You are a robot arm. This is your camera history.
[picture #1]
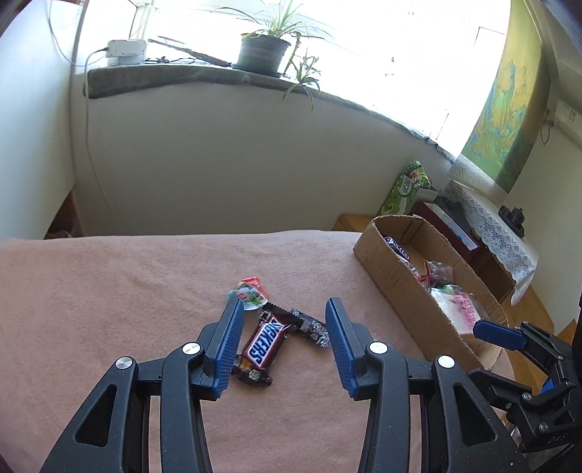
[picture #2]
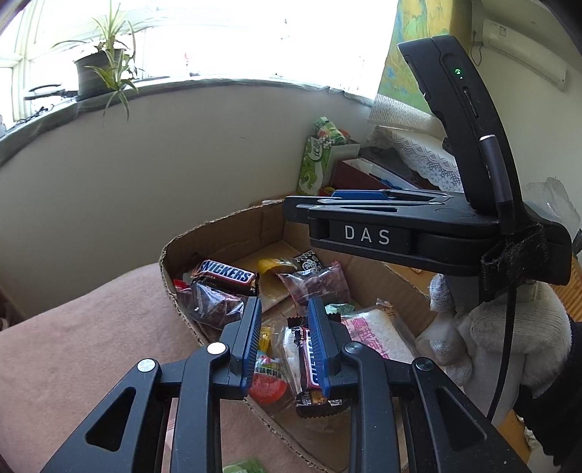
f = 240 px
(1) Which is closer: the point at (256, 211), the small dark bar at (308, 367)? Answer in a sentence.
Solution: Depth-wise, of the point at (256, 211) and the small dark bar at (308, 367), the nearer is the small dark bar at (308, 367).
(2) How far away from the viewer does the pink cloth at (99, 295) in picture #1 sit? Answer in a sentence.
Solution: The z-distance from the camera to the pink cloth at (99, 295) in picture #1 is 17.2 cm.
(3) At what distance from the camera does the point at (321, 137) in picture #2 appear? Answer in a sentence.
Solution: From where the picture was taken, the point at (321, 137) in picture #2 is about 74.9 cm away.
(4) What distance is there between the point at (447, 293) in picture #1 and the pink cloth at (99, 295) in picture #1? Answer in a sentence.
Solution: The point at (447, 293) in picture #1 and the pink cloth at (99, 295) in picture #1 are 43.2 cm apart.
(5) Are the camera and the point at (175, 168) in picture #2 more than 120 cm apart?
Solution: no
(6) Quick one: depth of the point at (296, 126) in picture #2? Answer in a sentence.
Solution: The estimated depth of the point at (296, 126) in picture #2 from the camera is 75.6 cm.
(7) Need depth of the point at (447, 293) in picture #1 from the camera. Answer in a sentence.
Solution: Looking through the camera, the point at (447, 293) in picture #1 is about 27.5 cm away.
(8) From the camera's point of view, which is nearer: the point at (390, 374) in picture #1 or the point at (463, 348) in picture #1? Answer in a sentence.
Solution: Comparing the point at (390, 374) in picture #1 with the point at (463, 348) in picture #1, the nearer to the camera is the point at (390, 374) in picture #1.
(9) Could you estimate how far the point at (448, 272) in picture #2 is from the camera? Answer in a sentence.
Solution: The image puts the point at (448, 272) in picture #2 at a depth of 6.8 cm.
